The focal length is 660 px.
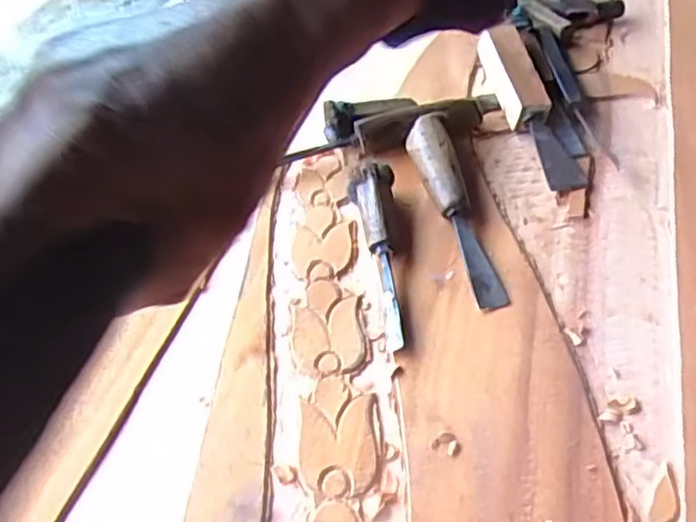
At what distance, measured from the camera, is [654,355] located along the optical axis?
0.463 m

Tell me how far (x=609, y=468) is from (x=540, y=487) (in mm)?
46

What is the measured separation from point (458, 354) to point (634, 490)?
0.456ft

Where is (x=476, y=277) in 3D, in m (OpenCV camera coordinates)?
(0.100, 0.013, 0.513)

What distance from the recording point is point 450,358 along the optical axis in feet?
1.537

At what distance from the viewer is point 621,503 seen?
0.394 metres

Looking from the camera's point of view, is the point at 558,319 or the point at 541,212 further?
the point at 541,212

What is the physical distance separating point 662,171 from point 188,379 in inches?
17.61

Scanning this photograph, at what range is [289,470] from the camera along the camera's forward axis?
42.4 cm

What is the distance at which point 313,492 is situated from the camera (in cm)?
41.3

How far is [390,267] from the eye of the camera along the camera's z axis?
522 mm

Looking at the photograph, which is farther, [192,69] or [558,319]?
[558,319]

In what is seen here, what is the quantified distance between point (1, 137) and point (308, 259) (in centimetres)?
35.6

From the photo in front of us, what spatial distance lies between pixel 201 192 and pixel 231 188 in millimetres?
11

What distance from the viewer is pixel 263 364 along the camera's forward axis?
18.97 inches

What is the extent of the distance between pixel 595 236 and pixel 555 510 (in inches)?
9.56

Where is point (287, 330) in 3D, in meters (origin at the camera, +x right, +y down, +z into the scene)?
(-0.046, 0.053, 0.502)

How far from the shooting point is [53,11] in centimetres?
255.2

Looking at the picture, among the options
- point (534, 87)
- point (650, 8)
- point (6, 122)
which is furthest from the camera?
point (650, 8)

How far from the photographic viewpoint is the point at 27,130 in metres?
0.199

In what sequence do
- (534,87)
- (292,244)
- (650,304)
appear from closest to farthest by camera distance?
(650,304) → (292,244) → (534,87)

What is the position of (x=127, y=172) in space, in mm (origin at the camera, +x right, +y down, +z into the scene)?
(-68, -27, 203)
